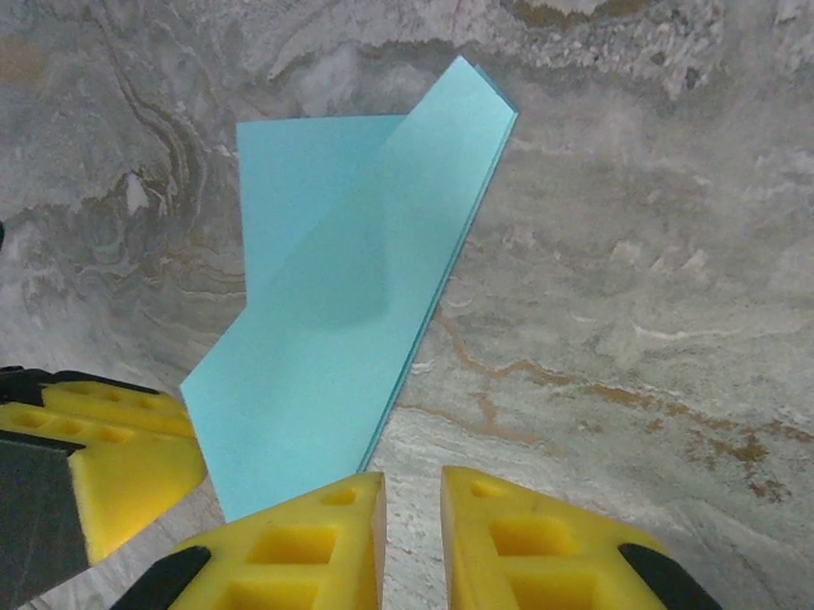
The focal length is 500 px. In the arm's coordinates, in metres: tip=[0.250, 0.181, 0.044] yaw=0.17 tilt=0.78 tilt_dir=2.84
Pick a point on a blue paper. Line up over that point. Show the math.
Blue paper: at (293, 394)
Where the gripper would land: (500, 443)
Error right in the image ≈ -0.070 m
Error up in the image ≈ 0.001 m
Image right, in the arm's axes = (cos(yaw), sin(yaw)) = (cos(0.17), sin(0.17)) = (0.986, 0.169)
Image up, in the arm's axes = (-sin(yaw), cos(yaw)) = (-0.169, 0.986)
Move = error right × image right + error up × image up = -0.070 × (0.986, 0.169) + 0.001 × (-0.169, 0.986) = (-0.069, -0.011) m
New position = tip + move = (0.250, 0.181) + (-0.069, -0.011) = (0.181, 0.170) m
Length of the move = √((-0.069)² + (-0.011)²) = 0.070 m
Already lined up (within 0.02 m)? 0.070 ≥ 0.02, so no
